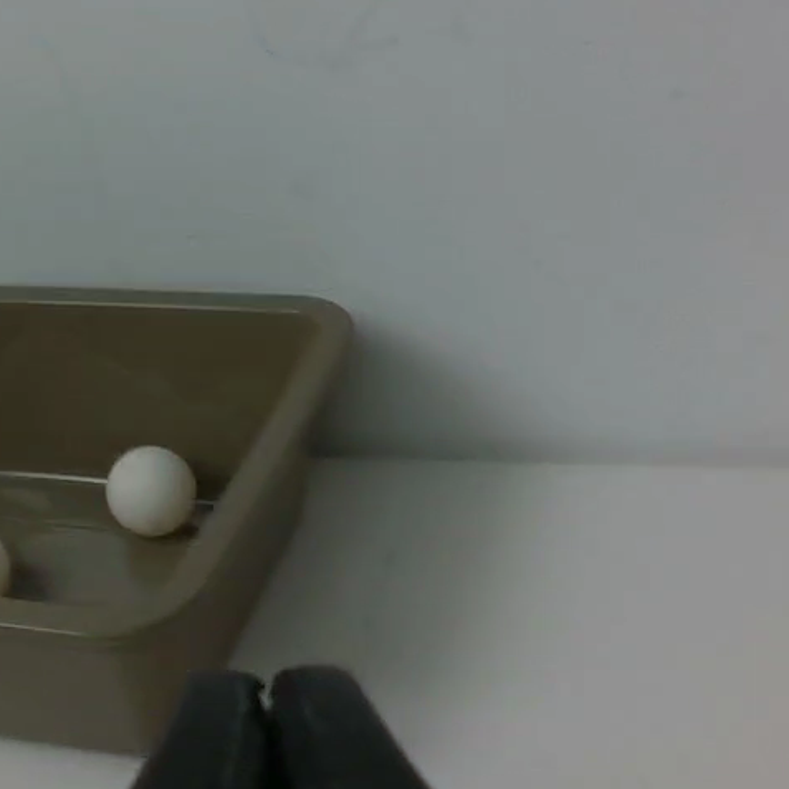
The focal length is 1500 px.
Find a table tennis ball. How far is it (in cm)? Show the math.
Position in the image: (154, 478)
Edge pixels: (150, 445), (150, 536)
Apparent span = 536 - 445 = 91 px
True span ≈ 4.0 cm
Distance = focal length × true span / apparent span = 1500 × 4.0 / 91 = 65.9 cm
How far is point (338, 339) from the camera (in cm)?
61.5
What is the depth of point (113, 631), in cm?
48.4
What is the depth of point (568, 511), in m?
0.643
